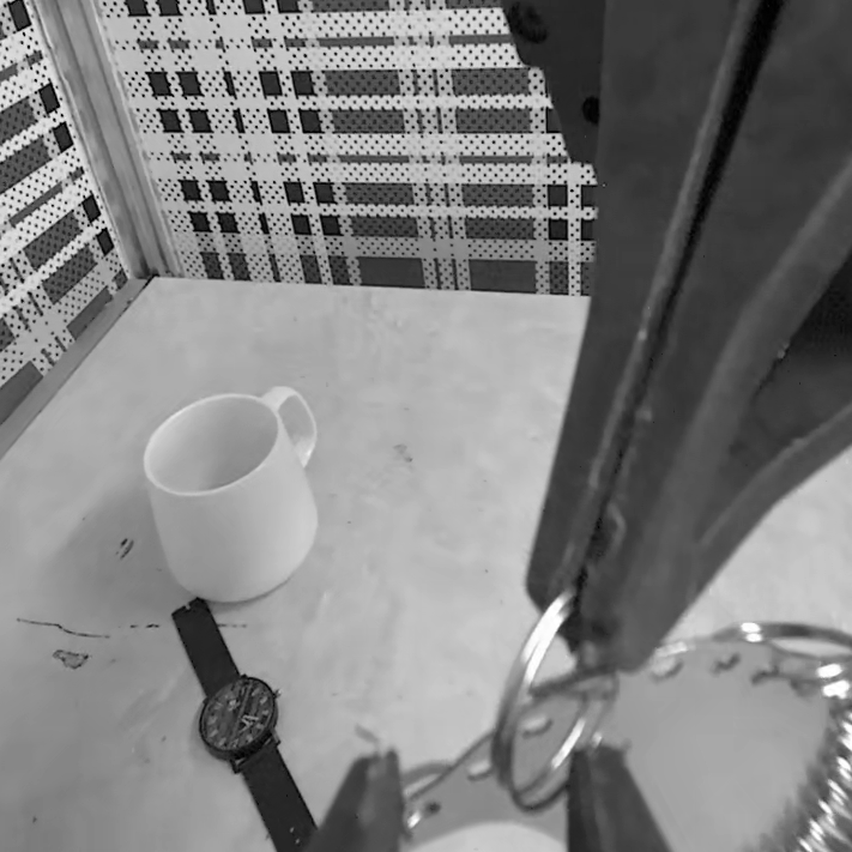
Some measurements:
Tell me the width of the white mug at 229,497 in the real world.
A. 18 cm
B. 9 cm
B
